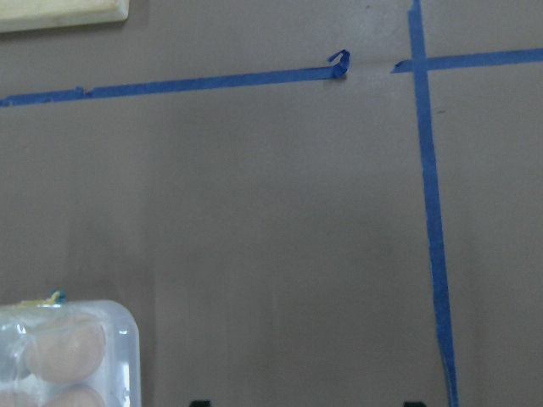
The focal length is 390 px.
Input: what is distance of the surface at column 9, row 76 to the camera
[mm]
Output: 335mm
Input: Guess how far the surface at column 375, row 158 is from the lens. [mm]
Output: 280mm
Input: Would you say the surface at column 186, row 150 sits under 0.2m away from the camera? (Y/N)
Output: N
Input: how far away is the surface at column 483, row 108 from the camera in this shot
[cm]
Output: 27.5cm
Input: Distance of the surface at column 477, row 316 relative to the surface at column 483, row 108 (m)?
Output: 0.143m
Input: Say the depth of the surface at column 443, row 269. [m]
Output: 0.261m
